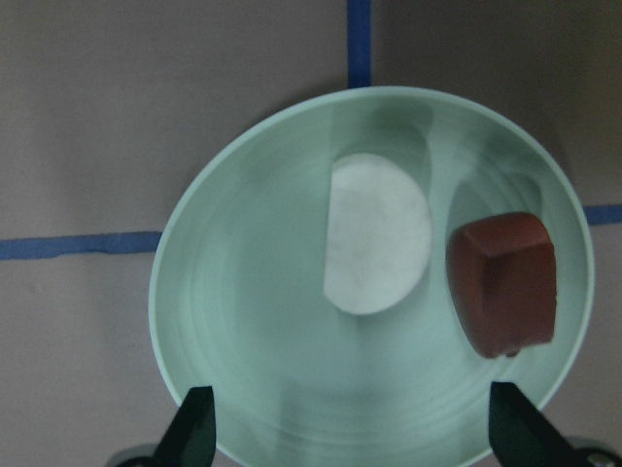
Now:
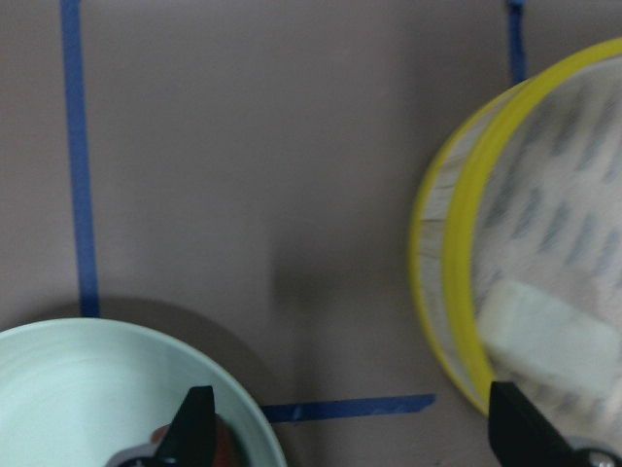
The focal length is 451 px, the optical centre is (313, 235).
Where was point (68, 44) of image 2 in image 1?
out of view
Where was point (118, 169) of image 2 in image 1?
out of view
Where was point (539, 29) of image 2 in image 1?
out of view
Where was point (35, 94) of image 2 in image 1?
out of view
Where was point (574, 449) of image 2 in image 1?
on the gripper
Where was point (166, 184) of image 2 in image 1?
out of view
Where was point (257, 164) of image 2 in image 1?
out of view
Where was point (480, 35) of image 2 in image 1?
out of view
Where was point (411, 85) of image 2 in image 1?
out of view
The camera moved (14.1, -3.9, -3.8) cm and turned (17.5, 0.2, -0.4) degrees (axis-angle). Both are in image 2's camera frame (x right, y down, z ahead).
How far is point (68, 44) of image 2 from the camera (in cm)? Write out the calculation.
In image 1: out of view, so can't triangulate
Depth ≈ 23.7 cm
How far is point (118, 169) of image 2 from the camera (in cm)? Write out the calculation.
In image 1: out of view, so can't triangulate
Depth ≈ 24.1 cm
